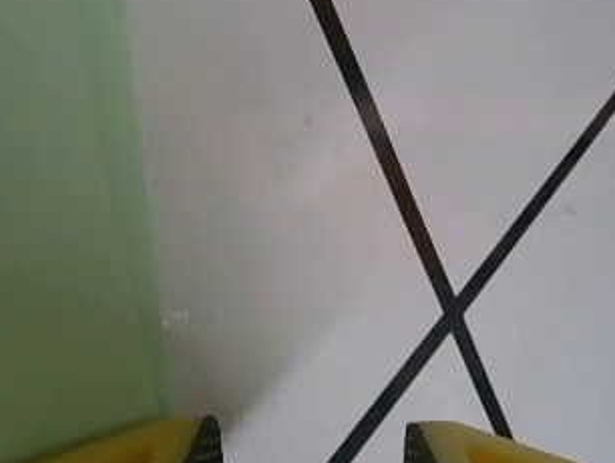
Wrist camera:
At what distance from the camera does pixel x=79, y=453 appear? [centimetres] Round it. approximately 8cm
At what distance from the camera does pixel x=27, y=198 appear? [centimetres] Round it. approximately 8cm
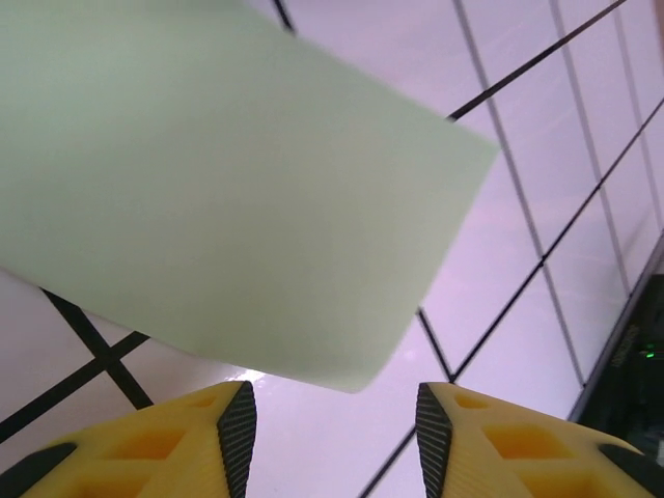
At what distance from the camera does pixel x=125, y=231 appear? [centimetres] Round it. approximately 11cm
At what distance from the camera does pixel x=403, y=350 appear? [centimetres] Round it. approximately 17cm
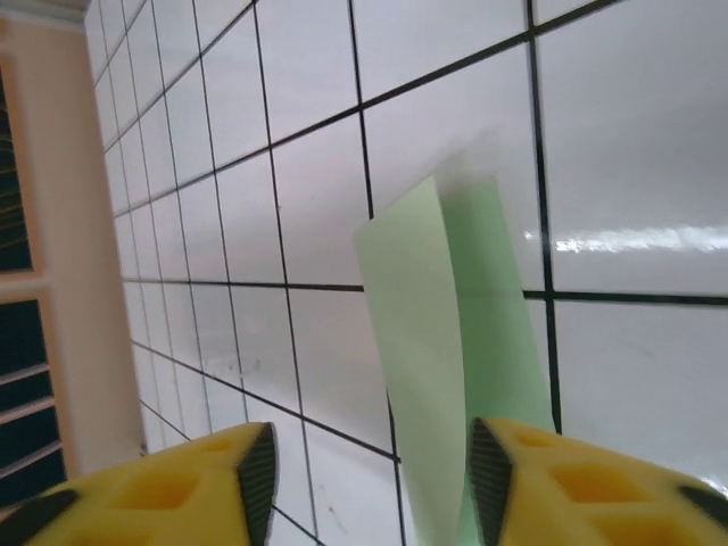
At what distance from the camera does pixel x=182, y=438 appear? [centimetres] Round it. approximately 58cm
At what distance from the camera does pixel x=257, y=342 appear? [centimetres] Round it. approximately 38cm
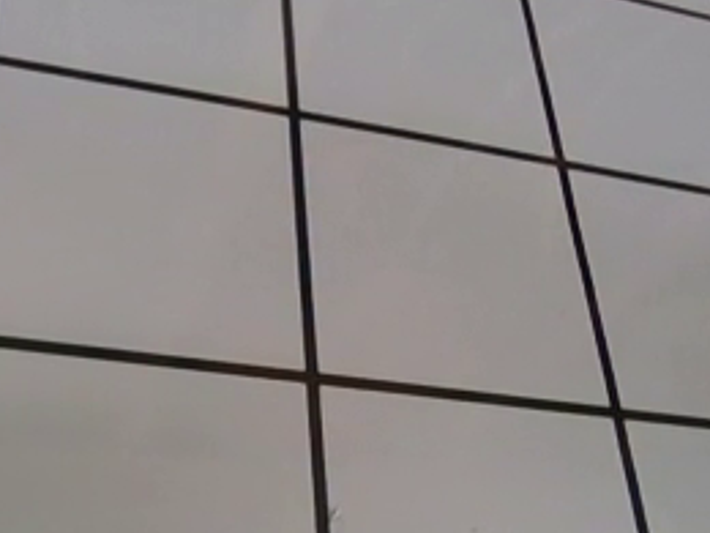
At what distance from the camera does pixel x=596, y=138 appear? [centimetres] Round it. approximately 41cm
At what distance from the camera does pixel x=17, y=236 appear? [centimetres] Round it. approximately 30cm
